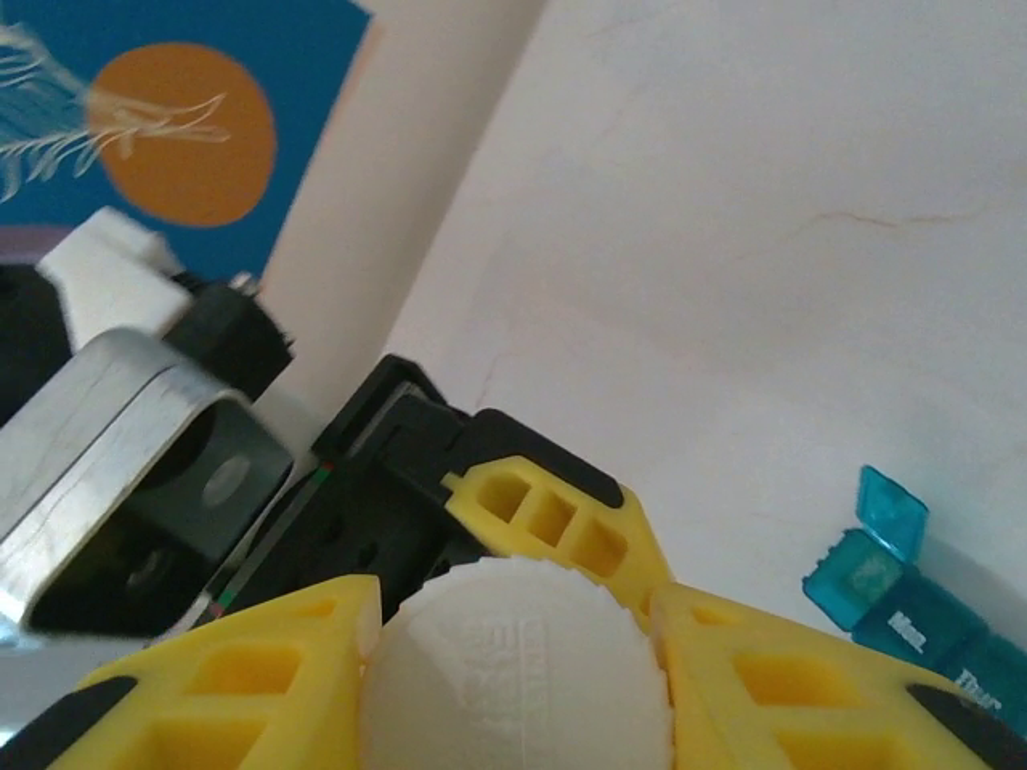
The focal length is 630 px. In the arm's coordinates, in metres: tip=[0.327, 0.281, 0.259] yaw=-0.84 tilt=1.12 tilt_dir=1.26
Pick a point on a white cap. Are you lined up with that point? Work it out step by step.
White cap: at (515, 666)
Going straight down, the gripper lands at: (948, 647)
Error right in the picture ~ 0.013 m, after correcting for the viewing angle (in raw pixels, the point is left of the landing spot)
Error up in the picture ~ -0.008 m
Picture right, in the arm's axes = (cos(yaw), sin(yaw)) = (cos(-0.84), sin(-0.84)) = (0.667, -0.745)
Picture up, in the arm's axes = (-sin(yaw), cos(yaw)) = (0.745, 0.667)
Move = error right * picture right + error up * picture up = 0.013 * (0.667, -0.745) + (-0.008) * (0.745, 0.667) = (0.003, -0.015) m
Target = tip + move = (0.327, 0.281) + (0.003, -0.015) = (0.330, 0.266) m
Distance to move = sqrt(0.003**2 + (-0.015)**2) = 0.015 m
Lined up (within 0.02 m)? 0.015 < 0.02, so yes
